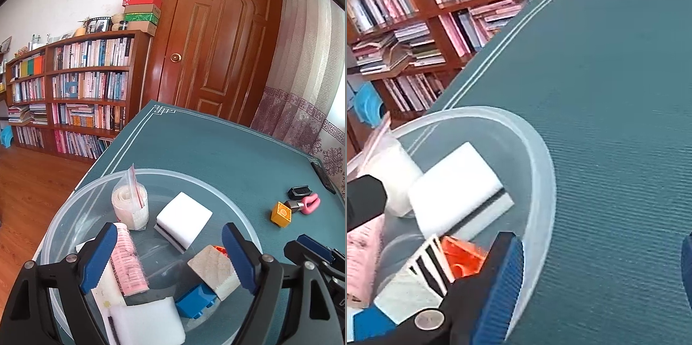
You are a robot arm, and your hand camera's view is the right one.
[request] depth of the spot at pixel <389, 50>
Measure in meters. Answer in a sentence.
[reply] From where the picture was taken, the spot at pixel <389, 50> is about 1.847 meters away.
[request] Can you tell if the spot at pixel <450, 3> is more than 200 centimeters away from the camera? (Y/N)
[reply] N.
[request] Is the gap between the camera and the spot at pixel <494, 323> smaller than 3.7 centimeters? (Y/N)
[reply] N.
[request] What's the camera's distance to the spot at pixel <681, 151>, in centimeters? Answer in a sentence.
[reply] The distance between the lens and the spot at pixel <681, 151> is 20.7 centimeters.
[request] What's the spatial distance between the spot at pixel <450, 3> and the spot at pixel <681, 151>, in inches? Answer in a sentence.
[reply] The real-world distance between the spot at pixel <450, 3> and the spot at pixel <681, 151> is approximately 57.9 inches.
